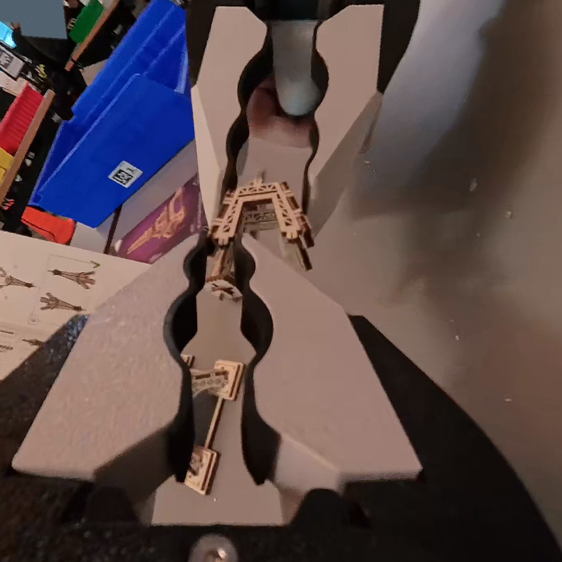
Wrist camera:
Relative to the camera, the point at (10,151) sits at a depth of 1.80 m.
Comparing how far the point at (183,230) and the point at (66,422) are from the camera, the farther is the point at (183,230).
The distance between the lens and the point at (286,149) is 0.35 m.
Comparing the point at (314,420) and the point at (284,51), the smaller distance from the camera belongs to the point at (314,420).
